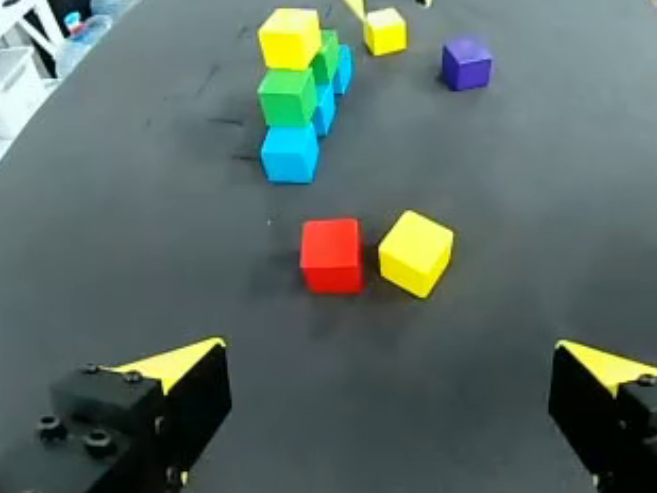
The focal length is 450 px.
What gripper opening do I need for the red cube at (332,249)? 32 mm
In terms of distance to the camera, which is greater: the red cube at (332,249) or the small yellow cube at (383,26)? the small yellow cube
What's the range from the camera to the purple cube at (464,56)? 344 mm
